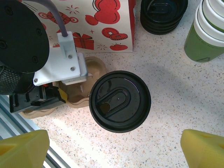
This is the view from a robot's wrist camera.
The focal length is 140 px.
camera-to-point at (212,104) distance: 0.27 metres.
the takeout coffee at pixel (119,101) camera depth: 0.19 metres.
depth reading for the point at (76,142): 0.30 metres.
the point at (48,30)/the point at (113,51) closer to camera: The point at (48,30).
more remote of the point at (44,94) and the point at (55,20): The point at (55,20).
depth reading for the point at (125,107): 0.18 metres.
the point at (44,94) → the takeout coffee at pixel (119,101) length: 0.11 metres.
